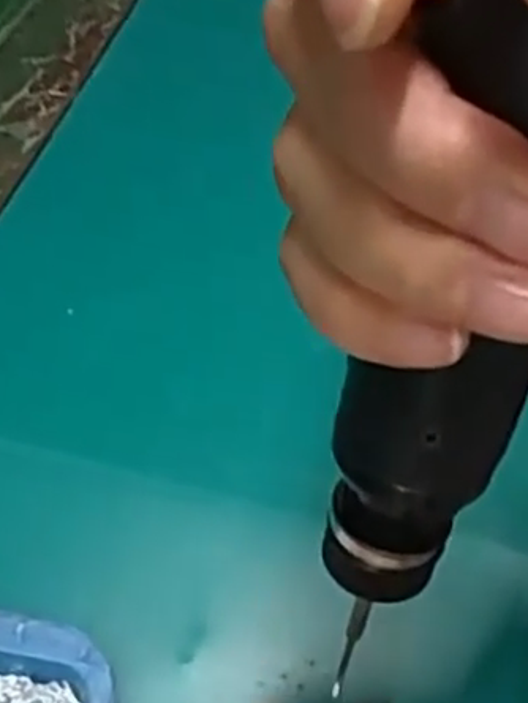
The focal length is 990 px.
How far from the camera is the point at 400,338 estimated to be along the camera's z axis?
0.15 m

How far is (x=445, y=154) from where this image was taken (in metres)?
0.13

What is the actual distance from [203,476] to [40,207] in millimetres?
155

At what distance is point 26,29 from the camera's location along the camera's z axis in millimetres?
508

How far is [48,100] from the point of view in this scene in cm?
47.8

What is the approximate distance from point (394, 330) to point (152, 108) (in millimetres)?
375

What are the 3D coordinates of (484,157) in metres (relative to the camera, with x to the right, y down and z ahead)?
(0.029, -0.026, 0.132)

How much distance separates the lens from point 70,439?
0.36m

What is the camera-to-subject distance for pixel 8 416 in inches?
14.40

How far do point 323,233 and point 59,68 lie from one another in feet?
1.23

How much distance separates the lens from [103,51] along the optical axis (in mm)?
504

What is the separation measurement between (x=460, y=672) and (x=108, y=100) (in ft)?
1.02

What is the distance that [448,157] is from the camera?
0.13 m

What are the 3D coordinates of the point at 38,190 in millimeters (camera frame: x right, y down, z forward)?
(-100, -71, 445)

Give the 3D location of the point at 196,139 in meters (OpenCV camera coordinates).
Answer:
(-0.033, -0.105, 0.498)

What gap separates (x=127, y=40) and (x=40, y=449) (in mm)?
256

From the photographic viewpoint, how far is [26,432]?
14.22 inches
